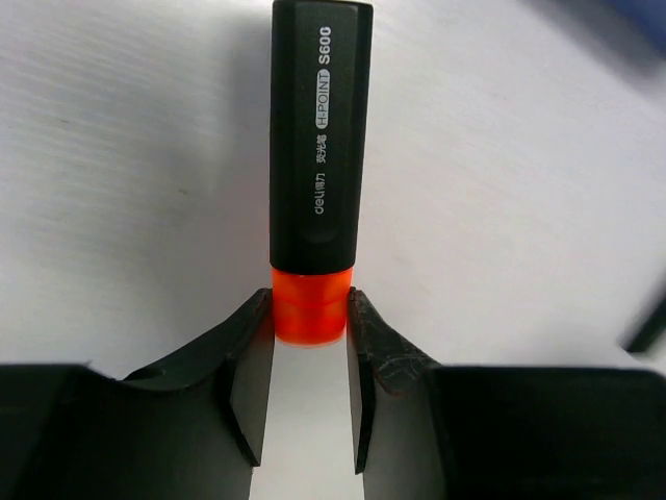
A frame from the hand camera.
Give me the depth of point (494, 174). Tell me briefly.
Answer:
Close to 20 centimeters.
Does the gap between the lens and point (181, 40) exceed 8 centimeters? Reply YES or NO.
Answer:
YES
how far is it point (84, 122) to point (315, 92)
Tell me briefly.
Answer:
Estimated: 9 centimeters.
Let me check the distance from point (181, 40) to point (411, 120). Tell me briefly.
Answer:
Roughly 9 centimeters.
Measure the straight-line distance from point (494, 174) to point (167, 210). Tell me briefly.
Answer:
Close to 15 centimeters.
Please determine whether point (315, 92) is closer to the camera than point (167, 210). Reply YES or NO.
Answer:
YES
